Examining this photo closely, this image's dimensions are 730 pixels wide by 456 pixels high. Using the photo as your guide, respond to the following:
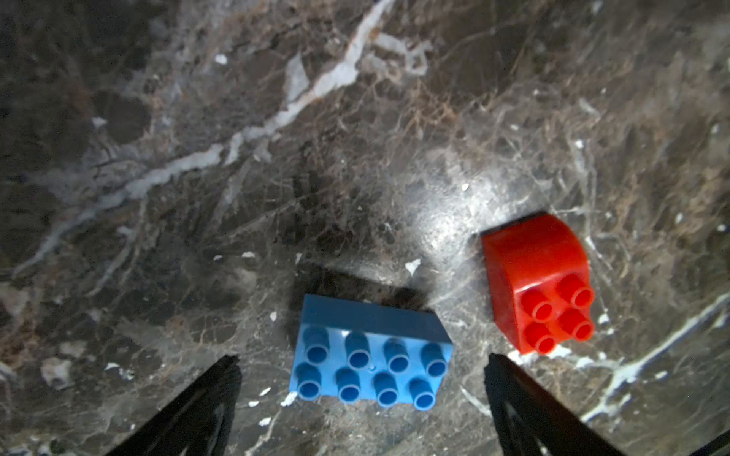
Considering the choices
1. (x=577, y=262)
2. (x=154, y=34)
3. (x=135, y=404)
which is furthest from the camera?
(x=135, y=404)

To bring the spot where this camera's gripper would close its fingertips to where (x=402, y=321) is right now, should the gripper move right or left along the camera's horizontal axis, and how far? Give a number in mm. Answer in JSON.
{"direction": "right", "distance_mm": 19}

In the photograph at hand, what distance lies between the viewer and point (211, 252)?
0.340 feet

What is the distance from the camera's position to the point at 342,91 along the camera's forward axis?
91 mm

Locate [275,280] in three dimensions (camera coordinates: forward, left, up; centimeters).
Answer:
(11.0, 3.6, -2.4)

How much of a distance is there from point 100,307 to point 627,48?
230 millimetres

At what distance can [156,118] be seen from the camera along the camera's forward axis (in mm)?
88

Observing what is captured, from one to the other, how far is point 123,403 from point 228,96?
14.2 centimetres

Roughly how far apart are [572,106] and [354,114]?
8.7 cm

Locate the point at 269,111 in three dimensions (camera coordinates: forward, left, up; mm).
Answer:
(91, 32, 37)

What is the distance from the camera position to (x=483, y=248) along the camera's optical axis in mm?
116

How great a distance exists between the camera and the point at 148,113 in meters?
0.087

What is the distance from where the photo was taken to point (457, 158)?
0.337 ft

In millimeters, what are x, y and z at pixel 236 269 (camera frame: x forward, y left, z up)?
(107, 51, -19)

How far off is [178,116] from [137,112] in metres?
0.013

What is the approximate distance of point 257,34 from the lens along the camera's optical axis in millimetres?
84

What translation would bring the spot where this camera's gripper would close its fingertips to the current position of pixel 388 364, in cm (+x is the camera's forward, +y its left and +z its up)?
(0.6, -1.2, -0.3)

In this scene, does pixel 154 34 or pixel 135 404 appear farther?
pixel 135 404

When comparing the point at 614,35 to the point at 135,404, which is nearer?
the point at 614,35

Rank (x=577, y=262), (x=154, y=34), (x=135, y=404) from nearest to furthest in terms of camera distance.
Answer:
(x=154, y=34), (x=577, y=262), (x=135, y=404)

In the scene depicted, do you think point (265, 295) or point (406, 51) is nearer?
point (406, 51)

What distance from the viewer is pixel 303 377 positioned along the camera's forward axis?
0.100 meters

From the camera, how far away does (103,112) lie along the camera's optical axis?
0.282 feet

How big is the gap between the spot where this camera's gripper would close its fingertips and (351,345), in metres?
0.007

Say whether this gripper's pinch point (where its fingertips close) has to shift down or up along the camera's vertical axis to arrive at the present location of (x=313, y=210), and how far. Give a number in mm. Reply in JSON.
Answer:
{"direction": "up", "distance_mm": 54}

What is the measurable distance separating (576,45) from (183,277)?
0.174 metres

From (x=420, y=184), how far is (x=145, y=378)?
0.149 meters
